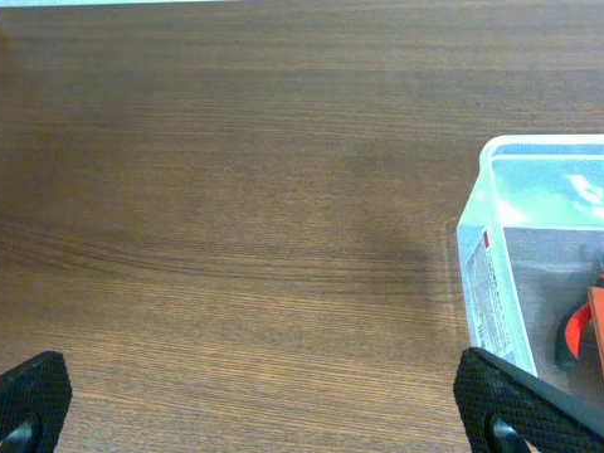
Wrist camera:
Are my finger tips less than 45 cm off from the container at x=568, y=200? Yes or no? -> yes
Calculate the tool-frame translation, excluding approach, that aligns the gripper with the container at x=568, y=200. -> right: 23.4 cm / down: 4.7 cm
